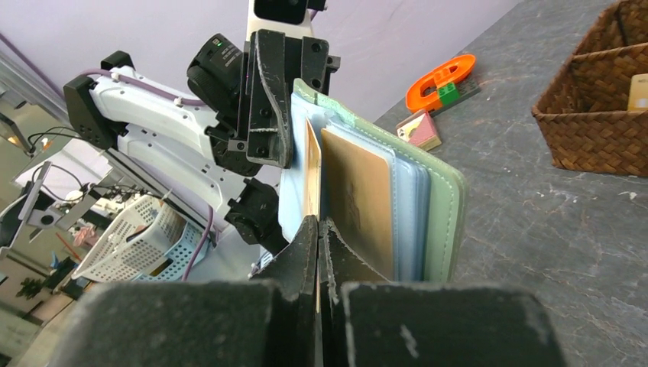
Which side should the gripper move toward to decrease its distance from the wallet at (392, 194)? right
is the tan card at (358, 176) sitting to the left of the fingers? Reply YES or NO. NO
